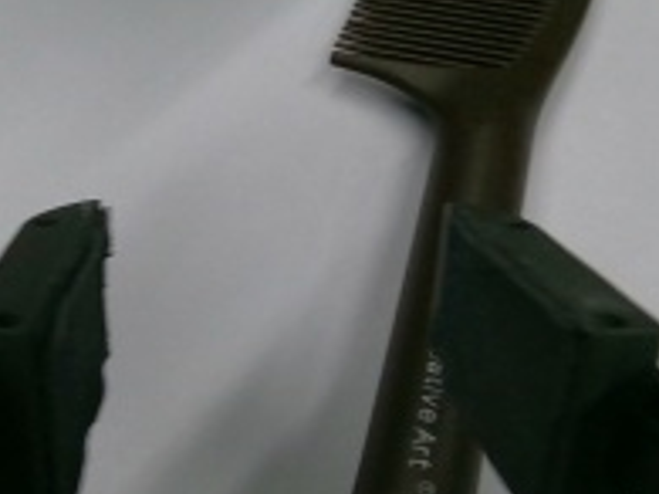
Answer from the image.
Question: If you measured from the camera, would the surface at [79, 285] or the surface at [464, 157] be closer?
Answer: The surface at [79, 285].

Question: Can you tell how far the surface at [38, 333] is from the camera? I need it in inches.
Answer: Roughly 2.7 inches.

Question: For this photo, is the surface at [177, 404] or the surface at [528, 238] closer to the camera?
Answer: The surface at [528, 238].

